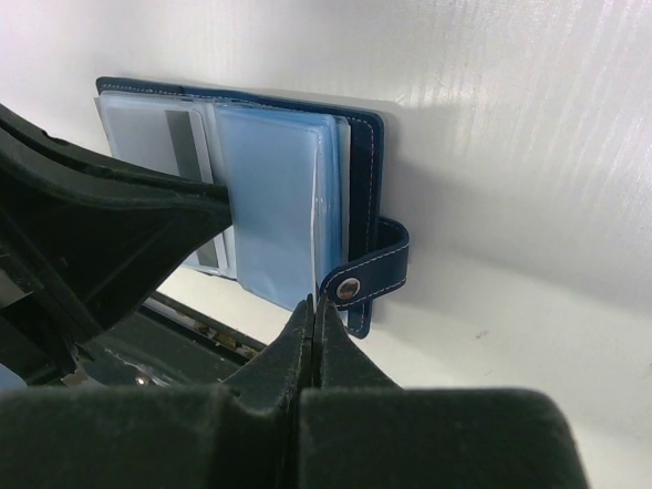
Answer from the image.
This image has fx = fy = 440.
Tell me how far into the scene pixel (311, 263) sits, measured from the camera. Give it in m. About 0.192 m.
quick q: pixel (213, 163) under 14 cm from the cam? No.
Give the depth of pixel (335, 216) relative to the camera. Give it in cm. About 17.5 cm.
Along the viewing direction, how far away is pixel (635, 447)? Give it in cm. About 16.9 cm.
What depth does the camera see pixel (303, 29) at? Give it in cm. About 16.3 cm.
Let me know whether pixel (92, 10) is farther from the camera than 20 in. No.
